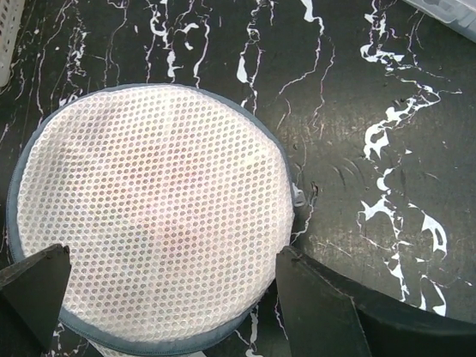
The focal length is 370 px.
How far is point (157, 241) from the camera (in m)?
0.20
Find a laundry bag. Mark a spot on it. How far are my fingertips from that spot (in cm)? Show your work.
Where the fingertips would meet: pixel (169, 254), depth: about 14.9 cm
Laundry bag: pixel (152, 184), depth: about 21.2 cm
Ahead = object depth - fingertip depth = 21.2 - 14.9 = 6.3 cm
Right of the fingertips: about -1.3 cm
Down from the fingertips: about -3.2 cm
Total distance = sqrt(ahead^2 + right^2 + down^2) = sqrt(6.3^2 + (-1.3)^2 + (-3.2)^2) = 7.2 cm
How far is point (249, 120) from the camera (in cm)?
22.0
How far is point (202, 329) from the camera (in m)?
0.19
